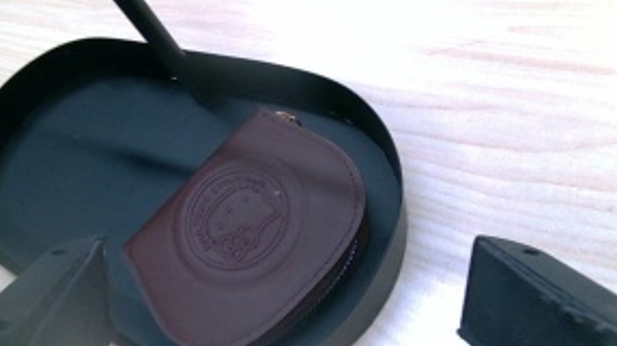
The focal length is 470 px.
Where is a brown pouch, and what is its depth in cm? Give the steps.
Pixel: (246, 248)
Opposite edges: (164, 329), (342, 151)
Size in pixels = √((342 - 164)² + (329 - 151)²) = 252 px
True size ≈ 10.7 cm
Distance from the camera = focal length · true size / size in pixels = 470 · 10.7 / 252 = 20.0 cm
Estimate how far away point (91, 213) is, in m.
0.279
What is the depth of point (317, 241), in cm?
18.8
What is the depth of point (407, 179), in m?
0.214
